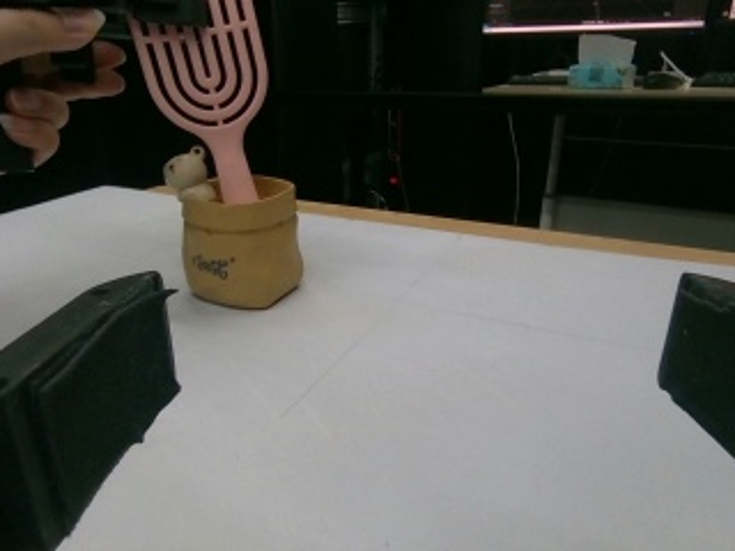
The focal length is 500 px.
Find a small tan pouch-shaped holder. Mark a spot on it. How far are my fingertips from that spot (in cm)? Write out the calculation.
Where the fingertips would meet: at (412, 313), depth ≈ 11.2 cm
Small tan pouch-shaped holder: at (240, 249), depth ≈ 32.3 cm
Forward = object depth - fingertip depth = 32.3 - 11.2 = 21.1 cm
Right of the fingertips ≈ -9.5 cm
Down from the fingertips ≈ -2.6 cm
Straight-line distance = √(forward² + right² + down²) = √(21.1² + (-9.5)² + (-2.6)²) = 23.3 cm
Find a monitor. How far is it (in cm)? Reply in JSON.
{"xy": [591, 21], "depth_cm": 142.1}
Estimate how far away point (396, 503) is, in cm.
19.3
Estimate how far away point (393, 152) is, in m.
2.08
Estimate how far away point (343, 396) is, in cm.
25.5
